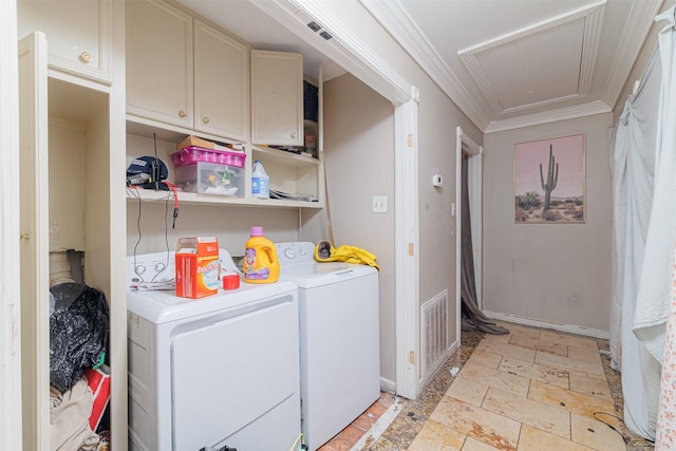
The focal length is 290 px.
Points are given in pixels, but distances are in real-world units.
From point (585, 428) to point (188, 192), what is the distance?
263 centimetres

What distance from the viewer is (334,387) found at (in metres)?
1.60

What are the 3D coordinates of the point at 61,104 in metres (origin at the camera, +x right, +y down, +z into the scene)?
(-1.06, -0.47, 1.12)

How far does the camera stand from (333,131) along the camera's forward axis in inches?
91.6

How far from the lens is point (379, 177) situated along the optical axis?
208 cm

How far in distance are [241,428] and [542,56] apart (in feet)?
9.97

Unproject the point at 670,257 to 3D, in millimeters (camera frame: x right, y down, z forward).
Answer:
(1447, 138, 1269)

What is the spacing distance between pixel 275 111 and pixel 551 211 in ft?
10.3

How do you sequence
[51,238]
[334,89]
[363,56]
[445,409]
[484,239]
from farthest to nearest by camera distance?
[484,239], [334,89], [445,409], [363,56], [51,238]

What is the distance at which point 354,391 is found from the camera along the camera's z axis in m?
1.74

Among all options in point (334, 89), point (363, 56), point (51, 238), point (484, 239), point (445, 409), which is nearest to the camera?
point (51, 238)

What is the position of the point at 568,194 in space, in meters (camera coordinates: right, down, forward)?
(2.49, -0.33, 3.14)

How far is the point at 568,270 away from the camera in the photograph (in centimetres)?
316

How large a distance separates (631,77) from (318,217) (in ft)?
8.42

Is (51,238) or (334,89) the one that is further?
(334,89)

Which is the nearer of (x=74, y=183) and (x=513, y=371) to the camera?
(x=74, y=183)

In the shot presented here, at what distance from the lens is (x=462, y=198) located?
3387 millimetres

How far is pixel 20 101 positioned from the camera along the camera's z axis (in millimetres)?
784

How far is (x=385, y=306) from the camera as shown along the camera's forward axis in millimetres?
2062

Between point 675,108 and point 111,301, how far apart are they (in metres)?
2.36

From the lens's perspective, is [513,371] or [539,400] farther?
[513,371]

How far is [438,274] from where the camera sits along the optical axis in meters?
2.40

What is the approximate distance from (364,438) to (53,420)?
139cm
